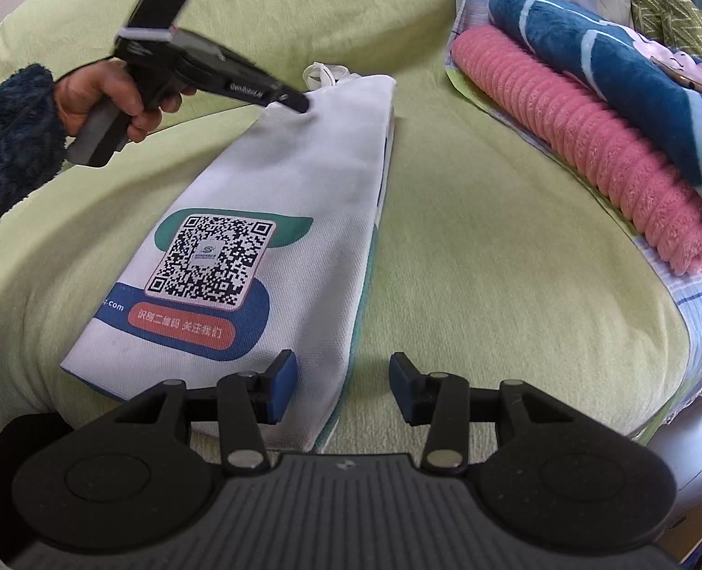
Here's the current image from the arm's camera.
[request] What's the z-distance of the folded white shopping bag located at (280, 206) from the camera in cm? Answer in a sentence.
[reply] The folded white shopping bag located at (280, 206) sits 21.7 cm from the camera.
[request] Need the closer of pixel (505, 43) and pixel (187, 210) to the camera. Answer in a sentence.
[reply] Pixel (505, 43) and pixel (187, 210) differ in depth, and the closer of them is pixel (187, 210).
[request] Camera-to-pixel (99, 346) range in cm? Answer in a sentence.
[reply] The camera depth at pixel (99, 346) is 16.0 cm.
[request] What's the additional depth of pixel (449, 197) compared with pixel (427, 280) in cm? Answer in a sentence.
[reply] Seen from the camera, pixel (449, 197) lies further off than pixel (427, 280) by about 6.3 cm.
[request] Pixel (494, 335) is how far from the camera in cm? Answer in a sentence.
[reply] From the lens, pixel (494, 335) is about 17.1 cm away.
